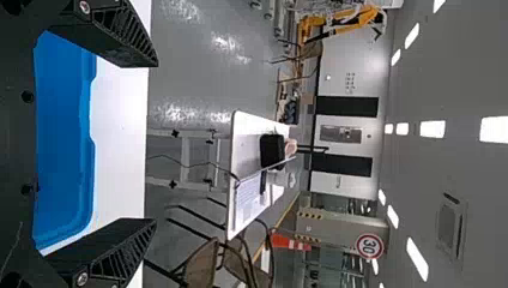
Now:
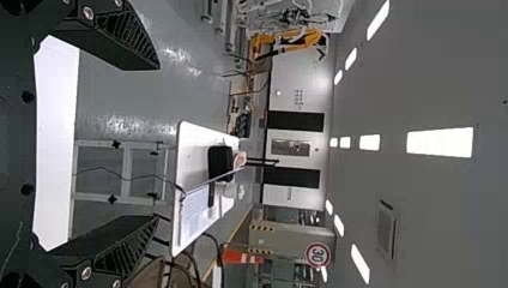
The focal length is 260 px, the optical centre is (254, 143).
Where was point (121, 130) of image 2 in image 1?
[178, 119]
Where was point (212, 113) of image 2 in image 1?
[261, 100]
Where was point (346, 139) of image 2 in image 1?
[404, 125]
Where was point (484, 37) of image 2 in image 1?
out of view
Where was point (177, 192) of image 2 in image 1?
[232, 180]
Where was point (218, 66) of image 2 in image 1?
[267, 53]
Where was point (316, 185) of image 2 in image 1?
[368, 173]
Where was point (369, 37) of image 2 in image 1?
[436, 10]
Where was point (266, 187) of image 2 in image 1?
[314, 174]
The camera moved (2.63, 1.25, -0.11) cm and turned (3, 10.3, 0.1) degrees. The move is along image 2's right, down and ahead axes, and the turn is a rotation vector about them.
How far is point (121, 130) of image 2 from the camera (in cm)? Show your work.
Match in image 1: (178, 119)
Lens distortion: small
Corrected for the turn = (178, 119) rotated by (-3, -10.3, -0.1) degrees = (124, 132)
Parallax in x = 124 - 121 = 3 px, too small to triangulate
Depth by eye: about 184.5 cm
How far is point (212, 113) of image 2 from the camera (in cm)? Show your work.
Match in image 1: (261, 100)
Lens distortion: small
Corrected for the turn = (261, 100) rotated by (-3, -10.3, -0.1) degrees = (214, 114)
Parallax in x = 214 - 212 = 2 px, too small to triangulate
Depth by eye: about 382.0 cm
